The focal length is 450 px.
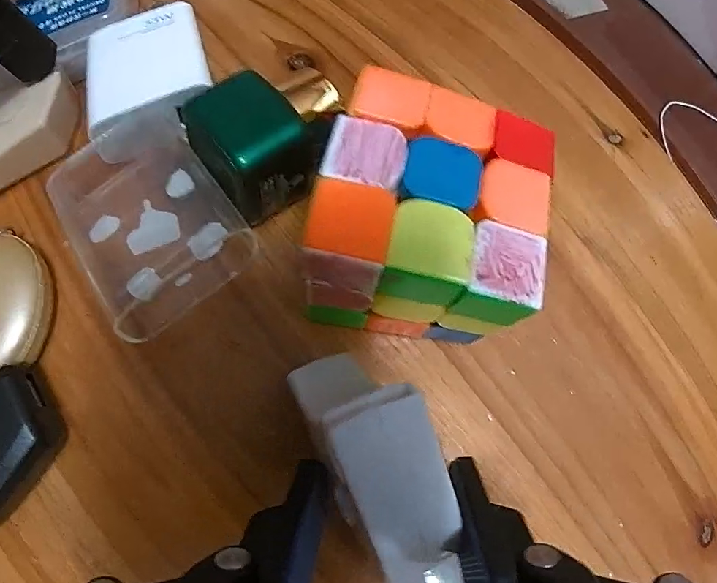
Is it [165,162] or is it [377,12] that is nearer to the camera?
[165,162]

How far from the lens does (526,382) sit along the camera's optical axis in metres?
0.14

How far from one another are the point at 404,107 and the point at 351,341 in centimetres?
7.2

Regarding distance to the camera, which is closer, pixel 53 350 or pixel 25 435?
pixel 25 435

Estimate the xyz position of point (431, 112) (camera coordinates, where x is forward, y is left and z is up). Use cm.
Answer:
(10.2, -1.7, 4.4)

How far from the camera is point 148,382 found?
12.8 centimetres

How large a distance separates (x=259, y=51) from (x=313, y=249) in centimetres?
12.8

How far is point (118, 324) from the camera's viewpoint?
0.13 metres

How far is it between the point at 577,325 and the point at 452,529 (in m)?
0.09

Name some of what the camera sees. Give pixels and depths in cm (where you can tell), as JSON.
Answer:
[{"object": "round wooden table", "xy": [638, 351], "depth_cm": 15.1}, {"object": "clear plastic box", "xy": [156, 241]}, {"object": "gold cap", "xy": [313, 92], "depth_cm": 12.9}, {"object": "wooden sideboard", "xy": [637, 58], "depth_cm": 64.9}, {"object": "scrambled cube", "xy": [433, 212], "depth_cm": 9.4}]

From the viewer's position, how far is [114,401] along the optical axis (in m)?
0.12

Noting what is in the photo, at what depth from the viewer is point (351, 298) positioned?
0.11 meters

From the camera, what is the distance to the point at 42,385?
4.57 inches

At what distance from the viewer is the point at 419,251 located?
9.1 cm

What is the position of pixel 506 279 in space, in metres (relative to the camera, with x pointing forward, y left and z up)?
(0.092, -0.031, 0.003)

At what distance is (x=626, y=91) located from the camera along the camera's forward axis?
2.012ft

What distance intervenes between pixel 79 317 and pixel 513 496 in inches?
6.16

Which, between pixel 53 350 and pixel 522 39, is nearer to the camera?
pixel 53 350
